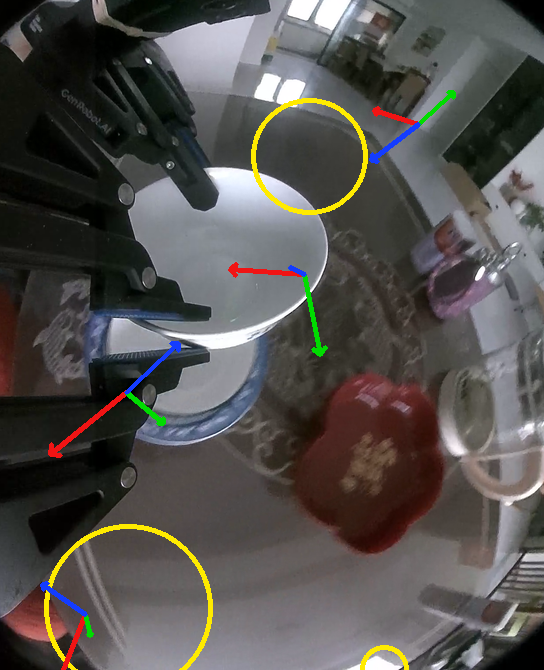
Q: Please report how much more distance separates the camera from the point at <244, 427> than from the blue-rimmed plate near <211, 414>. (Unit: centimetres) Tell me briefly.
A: 4.2 cm behind.
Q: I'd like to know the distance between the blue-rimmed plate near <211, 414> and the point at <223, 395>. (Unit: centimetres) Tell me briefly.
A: Around 1.9 cm.
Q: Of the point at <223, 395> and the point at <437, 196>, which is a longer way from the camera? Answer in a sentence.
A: My answer is the point at <437, 196>.
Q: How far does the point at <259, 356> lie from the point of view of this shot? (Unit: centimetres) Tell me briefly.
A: About 21.6 cm from the camera.
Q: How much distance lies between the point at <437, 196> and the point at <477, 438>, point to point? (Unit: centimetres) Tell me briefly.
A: Estimated: 241.2 cm.
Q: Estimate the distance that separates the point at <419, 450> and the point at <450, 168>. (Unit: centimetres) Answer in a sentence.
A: The distance is about 311.9 cm.
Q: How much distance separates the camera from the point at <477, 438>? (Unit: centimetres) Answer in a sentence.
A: That's 26.4 cm.
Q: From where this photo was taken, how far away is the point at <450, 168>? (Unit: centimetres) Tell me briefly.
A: Depth: 201.1 cm.
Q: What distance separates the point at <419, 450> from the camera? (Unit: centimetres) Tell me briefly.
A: 25.0 cm.
